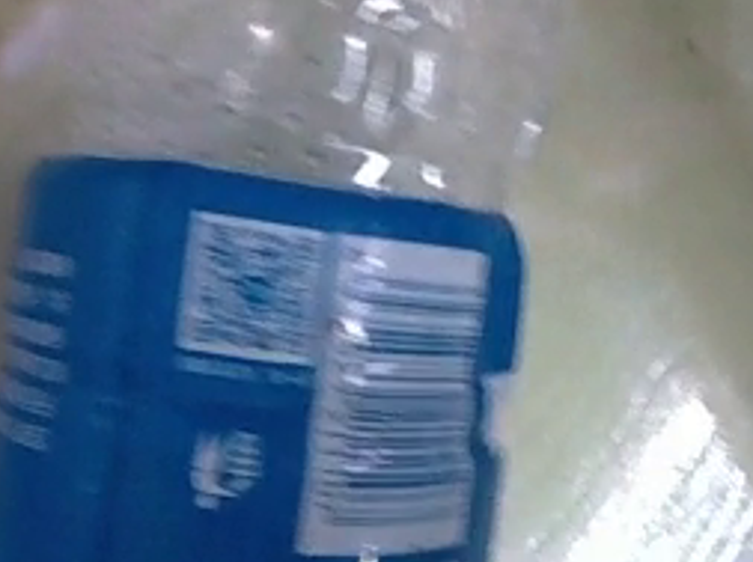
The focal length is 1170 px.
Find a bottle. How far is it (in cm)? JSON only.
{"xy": [269, 281], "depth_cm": 11.6}
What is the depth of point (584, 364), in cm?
18.5
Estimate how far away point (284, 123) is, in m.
0.18
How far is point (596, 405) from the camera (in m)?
0.18
